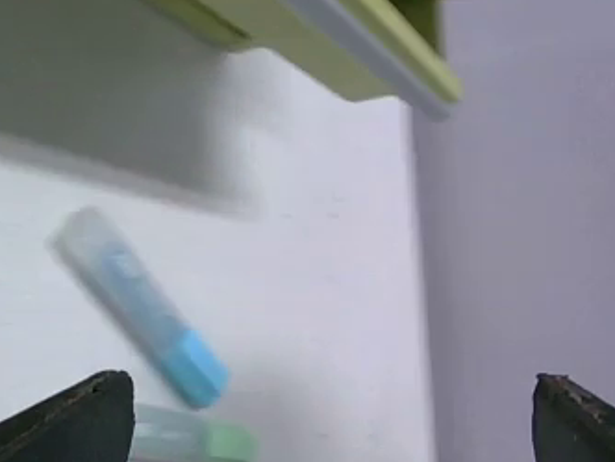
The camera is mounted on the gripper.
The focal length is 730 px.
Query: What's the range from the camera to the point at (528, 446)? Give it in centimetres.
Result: Maybe 69.7 centimetres.
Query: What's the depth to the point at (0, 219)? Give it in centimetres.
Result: Estimated at 26.6 centimetres.
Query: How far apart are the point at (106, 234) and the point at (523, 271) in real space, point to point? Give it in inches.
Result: Straight line: 19.9 inches.
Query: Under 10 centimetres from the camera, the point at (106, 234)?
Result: No.
